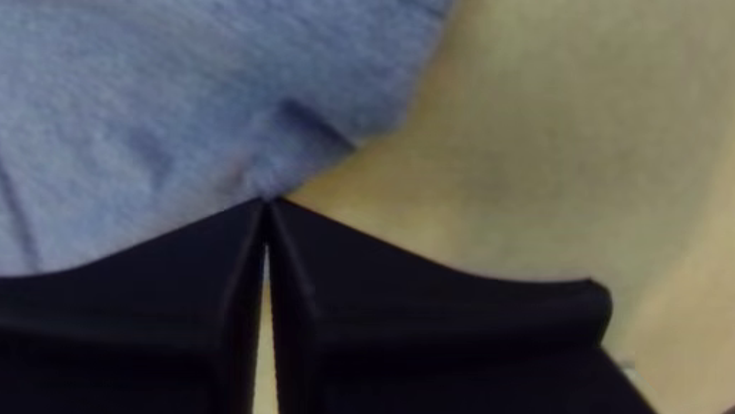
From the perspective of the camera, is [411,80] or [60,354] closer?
[60,354]

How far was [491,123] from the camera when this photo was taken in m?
0.12

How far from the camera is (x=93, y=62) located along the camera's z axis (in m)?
0.10

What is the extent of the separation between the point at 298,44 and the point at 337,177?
40 mm

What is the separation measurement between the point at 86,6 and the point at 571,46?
0.12m

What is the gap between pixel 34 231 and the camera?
13.3cm

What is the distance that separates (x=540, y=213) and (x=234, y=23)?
9.7cm

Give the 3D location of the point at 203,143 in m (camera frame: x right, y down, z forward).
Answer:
(-0.040, -0.015, 0.115)

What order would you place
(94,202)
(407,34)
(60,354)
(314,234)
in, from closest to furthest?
(60,354) < (314,234) < (407,34) < (94,202)

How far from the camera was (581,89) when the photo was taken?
119 millimetres

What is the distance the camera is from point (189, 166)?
0.12 meters

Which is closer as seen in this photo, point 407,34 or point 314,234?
point 314,234

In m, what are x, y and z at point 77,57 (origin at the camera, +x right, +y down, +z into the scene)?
(-0.073, -0.035, 0.104)

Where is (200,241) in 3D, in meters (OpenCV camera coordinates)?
(-0.025, 0.006, 0.071)

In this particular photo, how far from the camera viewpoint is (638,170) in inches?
5.17

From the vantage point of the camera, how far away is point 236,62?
0.337ft

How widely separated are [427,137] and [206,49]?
0.06m

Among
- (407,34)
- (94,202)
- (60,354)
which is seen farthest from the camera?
(94,202)

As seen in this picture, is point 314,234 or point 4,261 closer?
point 314,234

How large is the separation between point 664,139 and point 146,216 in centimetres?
15.0

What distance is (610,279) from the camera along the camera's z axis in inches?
5.91

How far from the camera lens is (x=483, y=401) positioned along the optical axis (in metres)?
0.04

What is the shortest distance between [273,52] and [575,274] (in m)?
0.12
